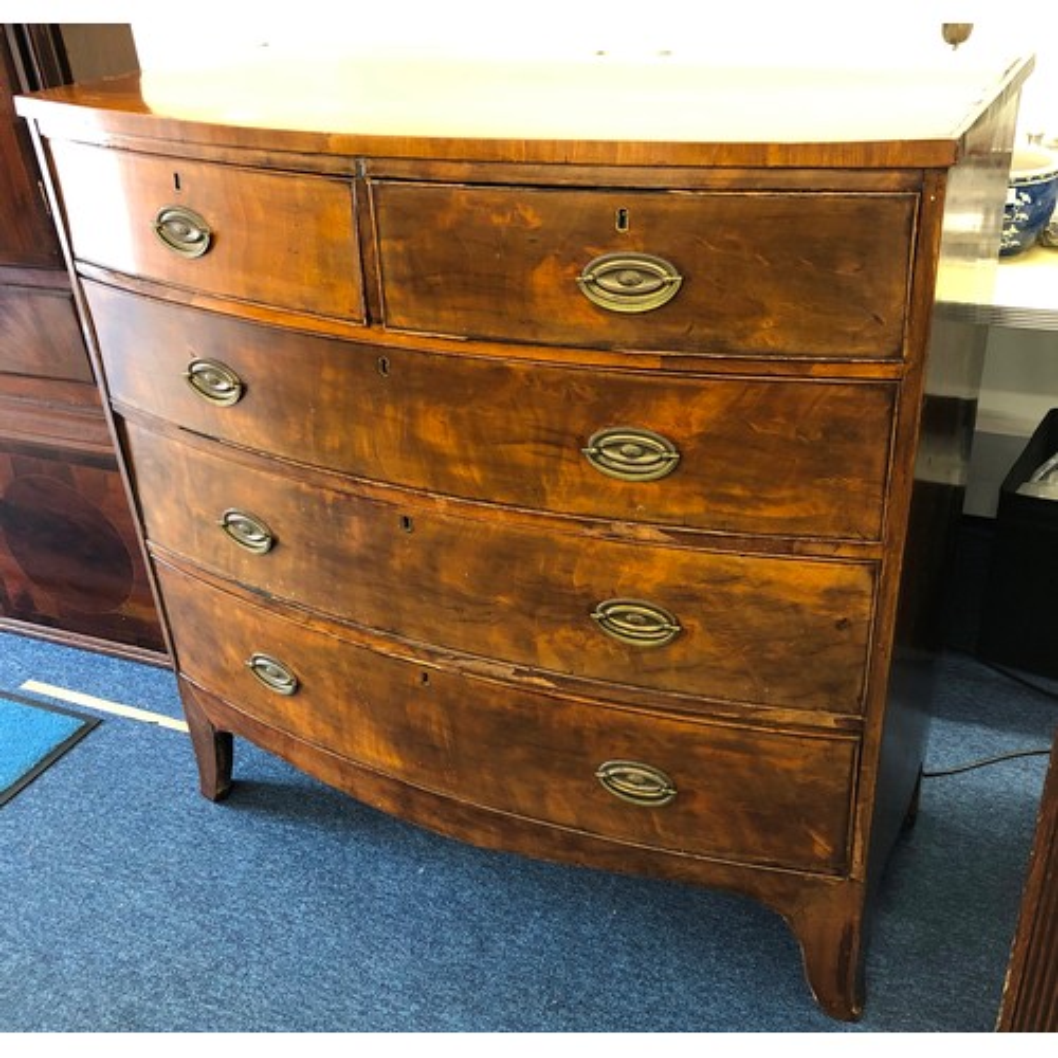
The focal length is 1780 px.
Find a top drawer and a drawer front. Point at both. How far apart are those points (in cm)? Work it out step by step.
Top drawer: pixel (648, 269), depth: about 178.3 cm
Drawer front: pixel (519, 424), depth: about 192.0 cm
Gap in the image plane: about 19.6 cm
Depth gap = 192.0 - 178.3 = 13.7 cm
Total distance = sqrt(gap in the image plane^2 + depth gap^2) = sqrt(19.6^2 + 13.7^2) = 23.9 cm
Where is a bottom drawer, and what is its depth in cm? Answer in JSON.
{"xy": [527, 743], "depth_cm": 214.3}
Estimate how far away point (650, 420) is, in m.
1.865
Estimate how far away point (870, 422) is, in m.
1.797
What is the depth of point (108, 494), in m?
2.889
